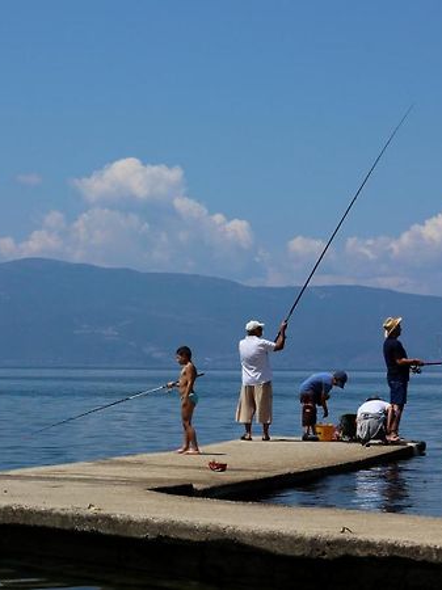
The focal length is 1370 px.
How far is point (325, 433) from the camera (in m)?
19.33
